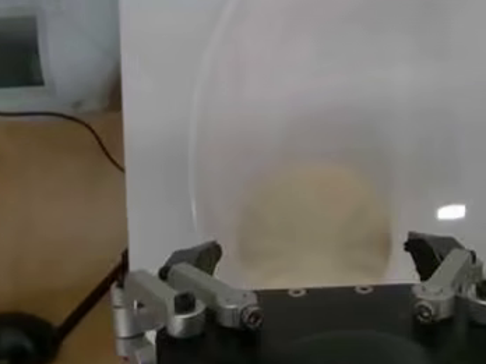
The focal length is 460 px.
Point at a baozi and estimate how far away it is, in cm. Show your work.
Pixel: (314, 212)
Edges: (239, 223), (390, 223)
Size in the image = 390 − 239 = 151 px
Real size ≈ 8.0 cm
Distance = focal length × real size ÷ size in the image = 460 × 8.0 ÷ 151 = 24.4 cm
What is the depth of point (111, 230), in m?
1.004
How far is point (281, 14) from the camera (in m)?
0.238
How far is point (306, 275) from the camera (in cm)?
23.9
